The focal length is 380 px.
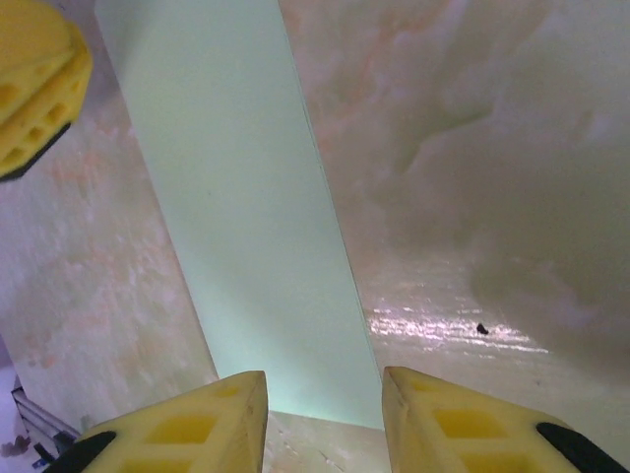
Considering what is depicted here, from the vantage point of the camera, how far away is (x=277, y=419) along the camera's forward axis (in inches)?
7.23

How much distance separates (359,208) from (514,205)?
1.78 inches

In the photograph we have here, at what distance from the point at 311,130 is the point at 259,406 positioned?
0.275 feet

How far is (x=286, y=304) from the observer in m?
0.156

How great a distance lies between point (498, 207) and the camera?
0.097m

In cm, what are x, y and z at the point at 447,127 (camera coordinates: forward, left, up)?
(10.0, -3.4, 2.9)

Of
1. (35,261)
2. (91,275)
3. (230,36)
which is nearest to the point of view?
(230,36)

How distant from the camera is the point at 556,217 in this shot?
90mm

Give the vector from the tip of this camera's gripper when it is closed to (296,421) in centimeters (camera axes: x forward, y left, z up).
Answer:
(8.2, 1.1, -4.8)

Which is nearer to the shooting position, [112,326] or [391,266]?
[391,266]

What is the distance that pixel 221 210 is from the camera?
16.5cm

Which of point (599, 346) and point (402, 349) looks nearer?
point (599, 346)

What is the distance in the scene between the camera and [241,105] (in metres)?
0.141

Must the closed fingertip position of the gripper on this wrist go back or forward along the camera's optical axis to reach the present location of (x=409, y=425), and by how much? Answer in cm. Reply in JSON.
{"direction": "back", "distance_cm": 2.4}

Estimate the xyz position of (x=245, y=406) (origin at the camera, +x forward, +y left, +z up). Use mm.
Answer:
(73, 14, -32)

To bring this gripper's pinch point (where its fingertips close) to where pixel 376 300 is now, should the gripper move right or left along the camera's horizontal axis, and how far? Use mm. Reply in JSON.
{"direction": "right", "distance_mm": 18}

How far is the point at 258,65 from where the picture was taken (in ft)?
0.430

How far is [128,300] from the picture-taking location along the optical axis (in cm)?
24.9

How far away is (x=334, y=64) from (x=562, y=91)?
0.061 metres

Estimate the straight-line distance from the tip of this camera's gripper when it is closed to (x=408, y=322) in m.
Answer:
0.042

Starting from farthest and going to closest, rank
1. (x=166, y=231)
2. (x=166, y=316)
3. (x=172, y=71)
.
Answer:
(x=166, y=316) → (x=166, y=231) → (x=172, y=71)

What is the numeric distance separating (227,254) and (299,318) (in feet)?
0.146

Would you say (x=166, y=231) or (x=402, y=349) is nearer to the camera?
(x=402, y=349)

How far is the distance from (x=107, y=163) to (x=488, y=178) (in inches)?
7.93

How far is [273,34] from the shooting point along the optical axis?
124 mm

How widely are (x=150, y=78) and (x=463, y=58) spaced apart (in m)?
0.137

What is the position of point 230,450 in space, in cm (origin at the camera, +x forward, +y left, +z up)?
(6.2, 1.4, -3.5)
